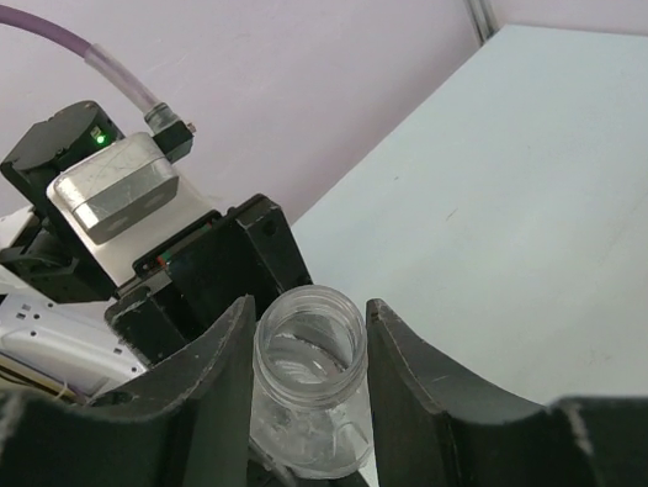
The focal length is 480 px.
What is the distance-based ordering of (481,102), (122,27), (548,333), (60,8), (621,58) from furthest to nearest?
(481,102), (621,58), (122,27), (60,8), (548,333)

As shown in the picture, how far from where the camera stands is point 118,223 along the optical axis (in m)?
0.202

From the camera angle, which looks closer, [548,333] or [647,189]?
[548,333]

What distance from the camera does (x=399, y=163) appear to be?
81.0 centimetres

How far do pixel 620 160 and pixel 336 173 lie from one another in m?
0.478

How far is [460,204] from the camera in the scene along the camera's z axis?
686 millimetres

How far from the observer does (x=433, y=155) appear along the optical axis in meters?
0.779

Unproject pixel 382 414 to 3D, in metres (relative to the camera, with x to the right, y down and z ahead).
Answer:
(0.013, 0.038, 0.105)

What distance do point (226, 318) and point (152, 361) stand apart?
0.377ft

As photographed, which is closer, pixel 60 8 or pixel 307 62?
pixel 60 8

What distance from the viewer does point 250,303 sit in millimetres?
137

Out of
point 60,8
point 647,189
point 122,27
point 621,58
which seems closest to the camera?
point 647,189

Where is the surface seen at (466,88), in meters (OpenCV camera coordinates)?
(0.248, -0.271, 0.848)

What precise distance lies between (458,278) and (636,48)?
435 mm

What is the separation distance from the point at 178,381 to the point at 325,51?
0.809 metres

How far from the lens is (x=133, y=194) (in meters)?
0.186

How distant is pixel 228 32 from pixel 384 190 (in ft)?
1.117

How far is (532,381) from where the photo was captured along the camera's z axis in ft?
1.589

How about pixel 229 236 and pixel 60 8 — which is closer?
pixel 229 236

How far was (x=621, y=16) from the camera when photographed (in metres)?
0.718

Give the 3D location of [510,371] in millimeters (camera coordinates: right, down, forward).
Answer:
(195, 134, 502)

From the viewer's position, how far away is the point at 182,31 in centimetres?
69.4

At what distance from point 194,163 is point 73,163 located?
0.549m
